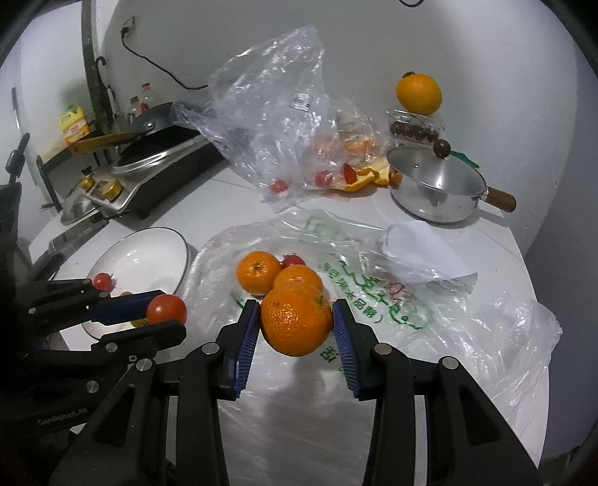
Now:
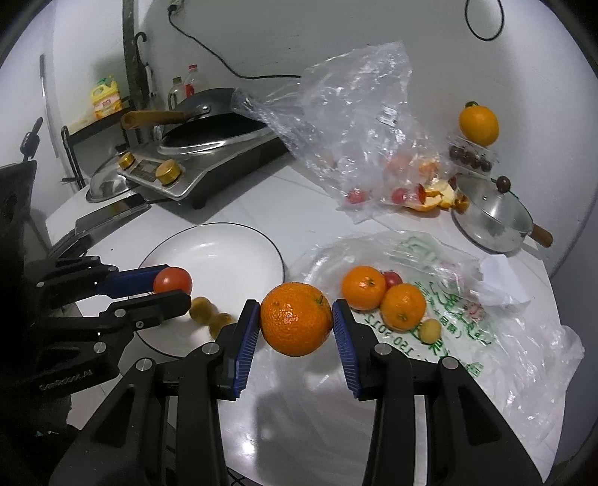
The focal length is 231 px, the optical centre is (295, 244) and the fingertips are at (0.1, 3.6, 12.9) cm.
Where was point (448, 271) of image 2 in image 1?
[349, 248]
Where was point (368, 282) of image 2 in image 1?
[254, 266]
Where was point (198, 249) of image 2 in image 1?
[130, 255]
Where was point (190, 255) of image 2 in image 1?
[123, 262]
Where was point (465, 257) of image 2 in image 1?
[369, 230]
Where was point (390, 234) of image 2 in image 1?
[286, 217]
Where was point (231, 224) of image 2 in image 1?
[157, 228]
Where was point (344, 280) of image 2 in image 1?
[238, 267]
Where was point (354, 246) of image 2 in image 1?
[246, 233]
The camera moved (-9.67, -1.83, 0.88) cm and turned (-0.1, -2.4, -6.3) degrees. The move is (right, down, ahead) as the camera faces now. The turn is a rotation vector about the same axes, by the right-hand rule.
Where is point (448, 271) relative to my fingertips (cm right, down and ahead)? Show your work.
Same point in image 1: (349, 248)
Lens distortion: too large to triangulate
Estimated depth ≈ 19.2 cm
Right of the camera ≈ 15.2 cm
Down from the camera ≈ 2.8 cm
Offset = (right, down, depth) - fingertips = (15.2, 2.8, 19.2) - (0.1, 3.6, 12.9) = (15.1, -0.8, 6.3) cm
Between the fingers? no
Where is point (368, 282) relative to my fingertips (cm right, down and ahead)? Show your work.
Same point in image 1: (254, 266)
Lens distortion: small
With the camera's turn undone = (254, 266) rotated by (0.1, 2.4, 6.3) degrees = (262, 261)
Disparity in x = 262 - 368 = -106 px
Pixels from centre = 262 - 295 = -33 px
Depth = (focal length · move right - pixels from centre · move ahead) / disparity = (231 · (-9.67) - (-33) · 0.88) / (-106) = (-2233.77 - (-29.04)) / (-106) = -2204.73 / (-106) = 20.8 cm
Right of the camera ≈ 6.9 cm
Down from the camera ≈ 3.6 cm
Offset = (right, down, depth) - fingertips = (6.9, 3.6, 20.8) - (0.1, 3.6, 12.9) = (6.8, 0.0, 7.9) cm
Between the fingers? no
